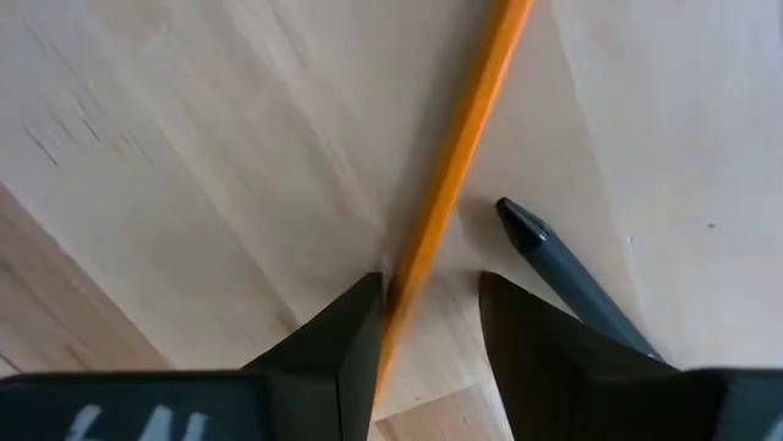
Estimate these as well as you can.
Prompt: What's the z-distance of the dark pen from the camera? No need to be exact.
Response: 97 millimeters

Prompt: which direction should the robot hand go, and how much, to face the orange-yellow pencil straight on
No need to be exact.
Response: 3 millimeters to the right, then 37 millimeters up

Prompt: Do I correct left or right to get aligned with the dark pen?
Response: Right

